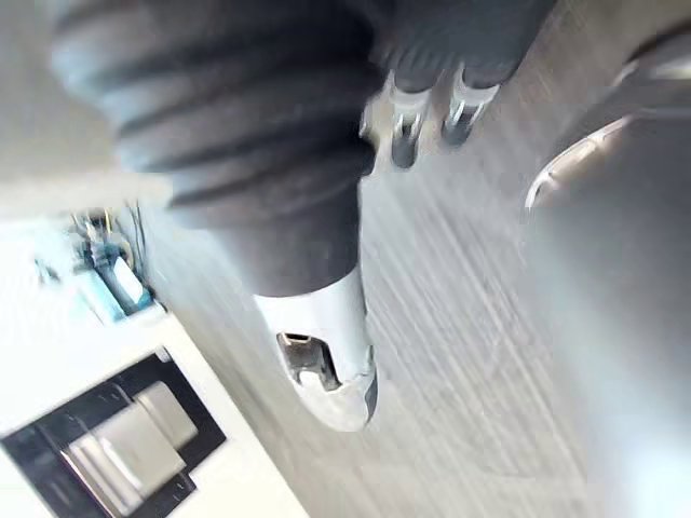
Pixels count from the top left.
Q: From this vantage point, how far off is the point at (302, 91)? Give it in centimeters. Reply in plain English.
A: From the viewpoint of this photo, the point at (302, 91) is 9.9 cm away.
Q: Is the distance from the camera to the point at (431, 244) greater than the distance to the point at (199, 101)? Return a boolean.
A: True
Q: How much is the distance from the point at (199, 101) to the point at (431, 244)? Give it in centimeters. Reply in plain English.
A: The distance separating the point at (199, 101) and the point at (431, 244) is roughly 78.7 cm.
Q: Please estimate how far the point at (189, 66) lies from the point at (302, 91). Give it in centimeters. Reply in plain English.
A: The actual distance between the point at (189, 66) and the point at (302, 91) is close to 3.2 cm.
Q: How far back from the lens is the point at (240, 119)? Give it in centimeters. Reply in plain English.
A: The scene depth at the point at (240, 119) is 9.9 cm.
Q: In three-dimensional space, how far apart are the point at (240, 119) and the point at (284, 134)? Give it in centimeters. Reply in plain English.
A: The real-world distance between the point at (240, 119) and the point at (284, 134) is approximately 1.4 cm.
